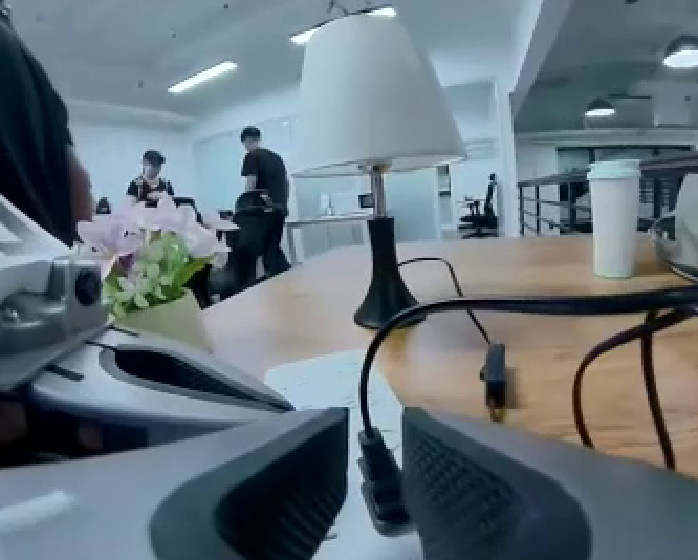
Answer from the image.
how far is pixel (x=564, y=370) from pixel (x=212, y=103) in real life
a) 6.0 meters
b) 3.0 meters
a
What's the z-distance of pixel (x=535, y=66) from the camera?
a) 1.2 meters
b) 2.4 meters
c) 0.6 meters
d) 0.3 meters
b
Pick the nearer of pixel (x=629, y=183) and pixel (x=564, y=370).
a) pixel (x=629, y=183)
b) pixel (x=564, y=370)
b
